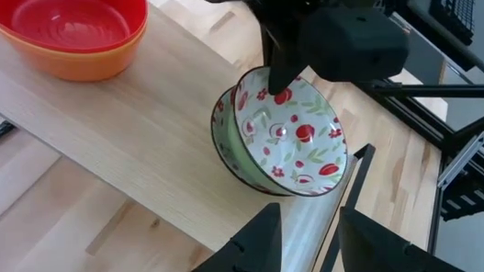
Query: Say whether I should move up or down, in my camera's view, to point at the plain orange mini bowl at (84, 67). Tell me briefly.
Result: Up from the camera's view.
Query: Say whether I should move up or down, in my camera's view, to point at the plain red mini bowl at (67, 25). Tell me briefly.
Result: Up from the camera's view.
Query: What's the forward offset of the plain red mini bowl at (67, 25) from the fingertips along the tool axis? Tell me briefly.
Result: Something like 0.215 m.
Query: How far ahead along the tool axis is the plain orange mini bowl at (84, 67) from the TCP? Tell me briefly.
Result: Approximately 0.165 m.
Query: Sideways, where's the plain orange mini bowl at (84, 67) compared to the fingertips? Tell me briefly.
Result: Should be 0.183 m to the left.
